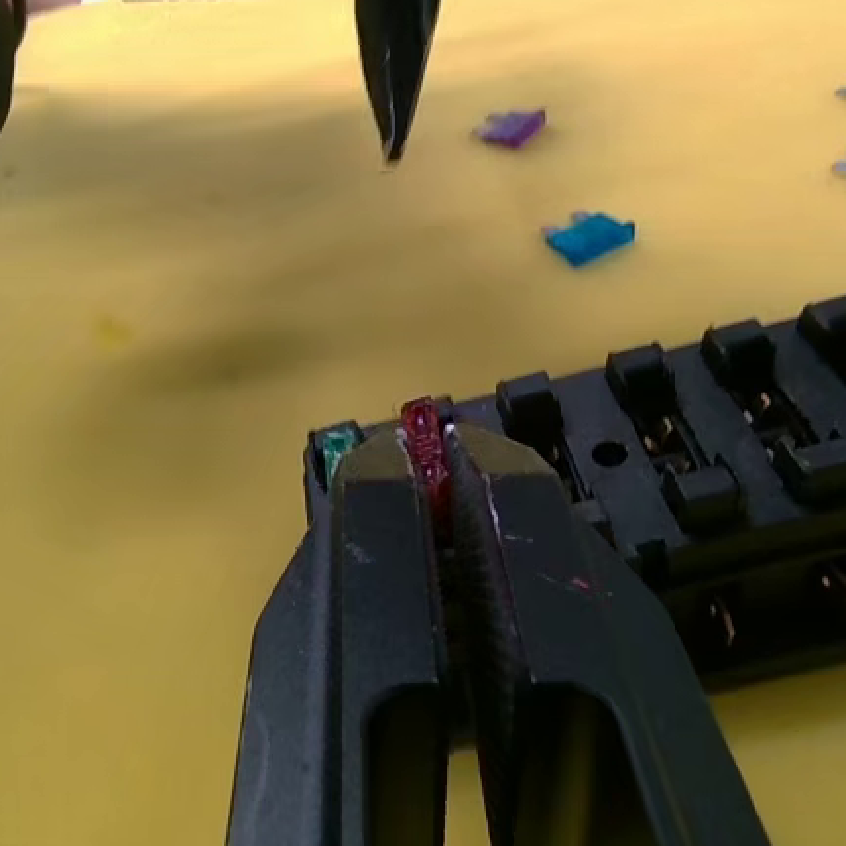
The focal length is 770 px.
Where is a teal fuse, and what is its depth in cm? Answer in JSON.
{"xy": [591, 237], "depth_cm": 21.4}
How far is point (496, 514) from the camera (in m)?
0.072
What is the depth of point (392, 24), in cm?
15.8
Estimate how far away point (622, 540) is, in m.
0.113
